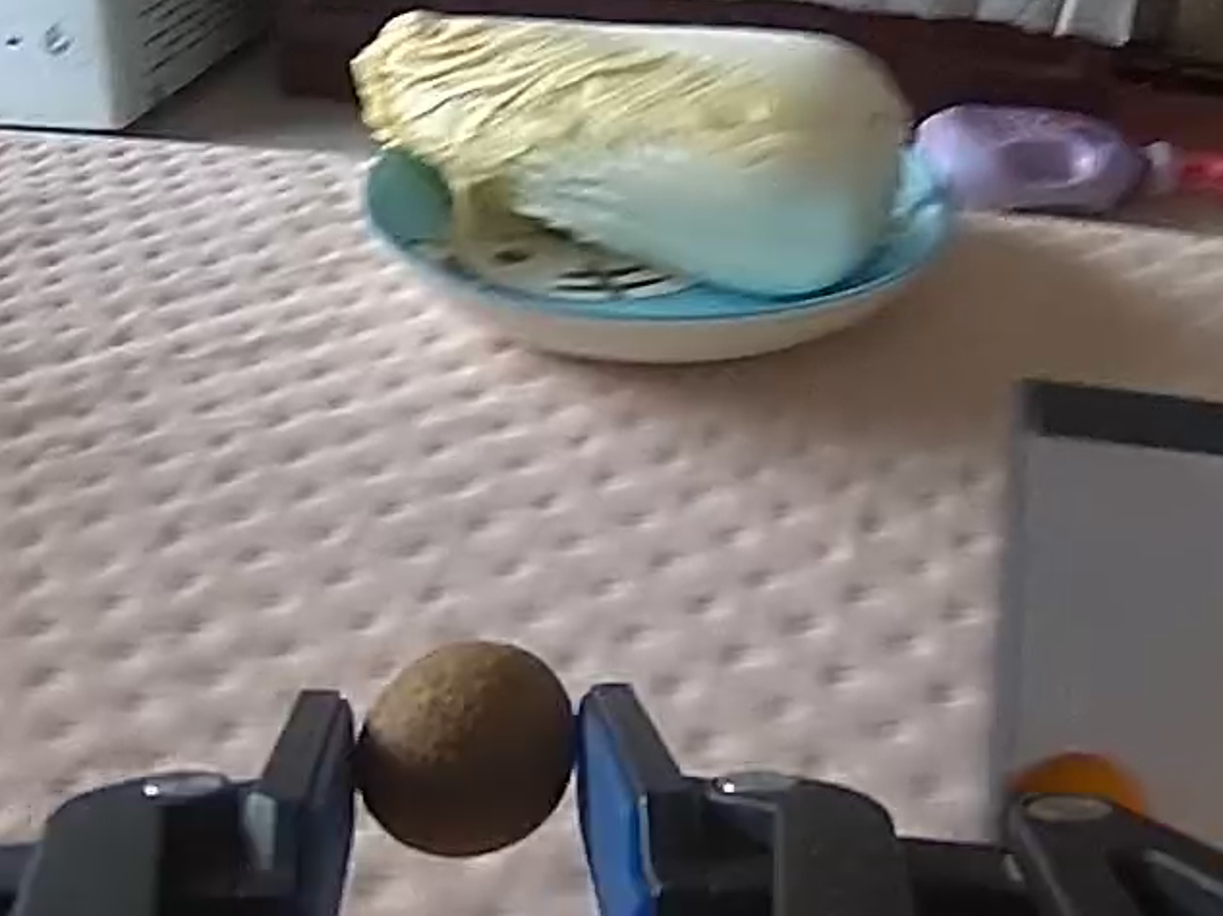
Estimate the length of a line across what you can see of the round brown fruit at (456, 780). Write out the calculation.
Physical size ≈ 2.3 cm
Endpoints: (431, 857), (502, 644)
Apparent size = √((502 − 431)² + (857 − 644)²) = 225 px
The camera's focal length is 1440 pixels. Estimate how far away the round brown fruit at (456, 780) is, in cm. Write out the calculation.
Distance from the camera = focal length × physical size / apparent size = 1440 × 2.3 / 225 = 14.7 cm
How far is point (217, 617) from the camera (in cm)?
35.0
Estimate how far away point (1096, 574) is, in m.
0.328
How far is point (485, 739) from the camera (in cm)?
13.5
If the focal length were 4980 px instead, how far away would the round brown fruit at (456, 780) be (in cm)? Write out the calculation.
Distance from the camera = focal length × physical size / apparent size = 4980 × 2.3 / 225 = 50.9 cm
